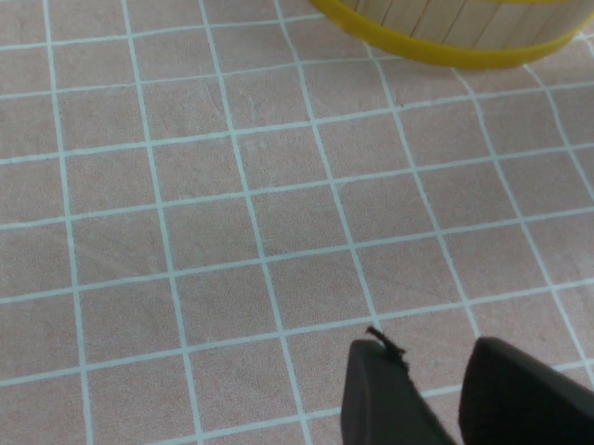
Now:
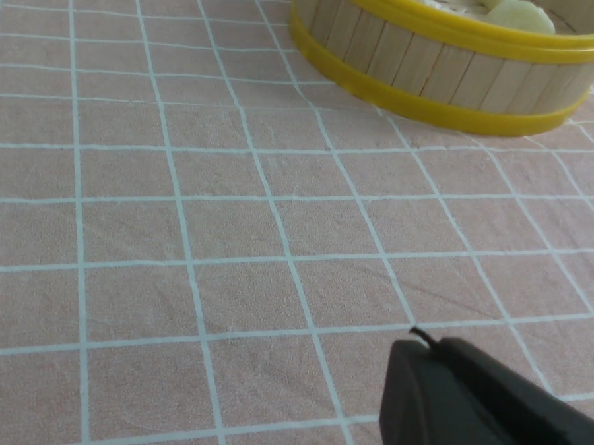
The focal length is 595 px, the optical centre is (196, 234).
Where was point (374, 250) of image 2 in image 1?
[343, 241]
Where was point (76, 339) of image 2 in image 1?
[76, 363]
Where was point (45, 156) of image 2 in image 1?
[33, 167]
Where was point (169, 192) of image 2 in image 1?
[151, 198]
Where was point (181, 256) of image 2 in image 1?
[164, 269]
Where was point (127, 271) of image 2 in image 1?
[116, 289]
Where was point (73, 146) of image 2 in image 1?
[58, 153]
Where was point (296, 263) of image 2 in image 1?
[269, 264]
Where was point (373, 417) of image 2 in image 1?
[329, 412]
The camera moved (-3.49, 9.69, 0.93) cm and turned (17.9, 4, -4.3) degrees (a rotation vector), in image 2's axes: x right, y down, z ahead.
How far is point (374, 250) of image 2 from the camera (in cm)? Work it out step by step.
Match in image 1: (343, 241)
Lens distortion: small
Without the rotation = (343, 241) rotated by (-17.9, -4, 4.3) degrees = (298, 442)
Shift in y = 442 - 250 = 192 px
Pixels from centre = 442 - 234 = 208 px
Depth = (focal length * move down - pixels from centre * move ahead) / shift = (595 * 9.69 - 208 * 0.93) / 192 = (5765.55 - 193.44) / 192 = 5572.11 / 192 = 29.0 cm
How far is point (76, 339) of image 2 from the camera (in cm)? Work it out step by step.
Match in image 1: (76, 363)
Lens distortion: small
Without the rotation = (76, 363) rotated by (-17.9, -4, 4.3) degrees = (-5, 571)
Shift in y = 571 - 339 = 232 px
Pixels from centre = 571 - 234 = 337 px
Depth = (focal length * move down - pixels from centre * move ahead) / shift = (595 * 9.69 - 337 * 0.93) / 232 = (5765.55 - 313.41) / 232 = 5452.14 / 232 = 23.5 cm
